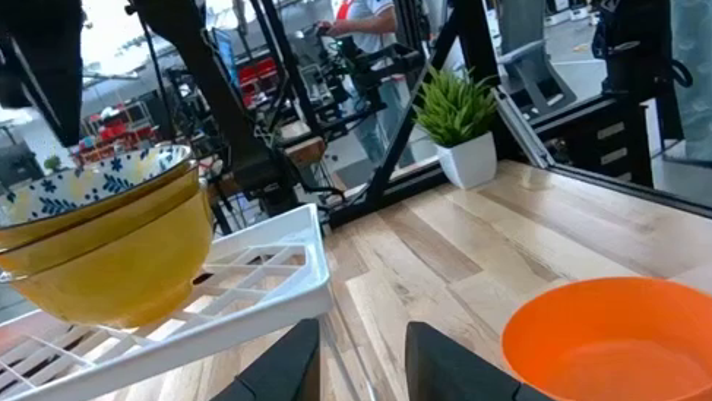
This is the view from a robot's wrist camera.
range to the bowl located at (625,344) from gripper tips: 28 centimeters
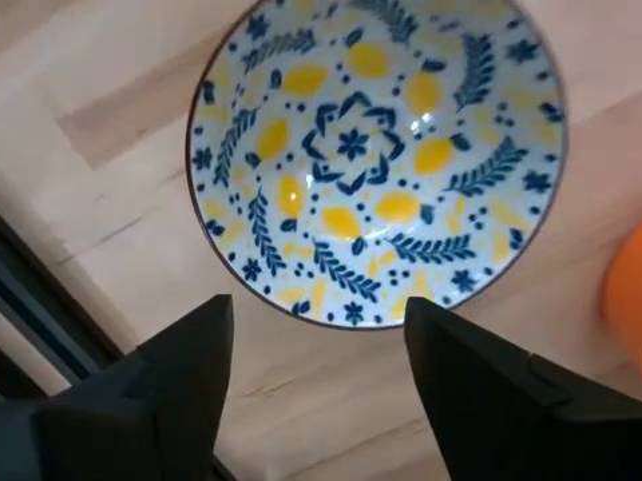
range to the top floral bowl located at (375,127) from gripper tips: 10 centimeters
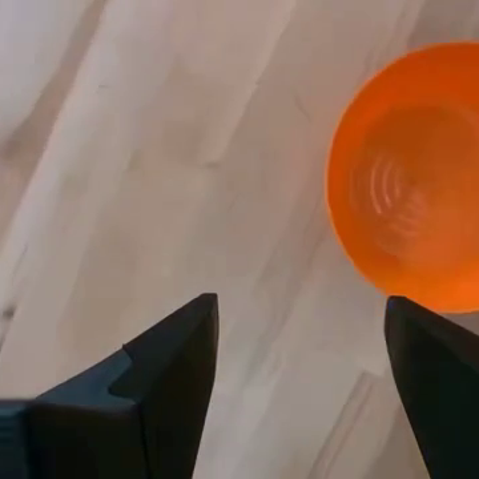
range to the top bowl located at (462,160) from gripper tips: 17 centimeters
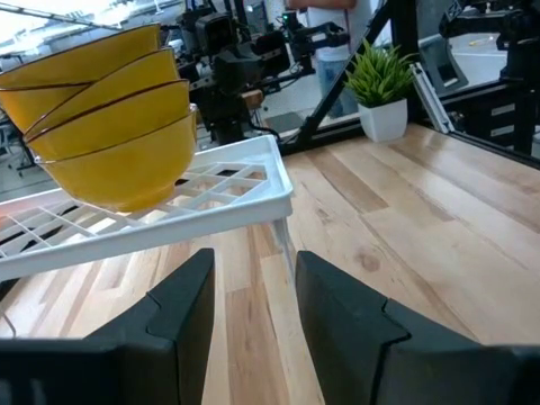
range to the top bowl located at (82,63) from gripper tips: 17 centimeters
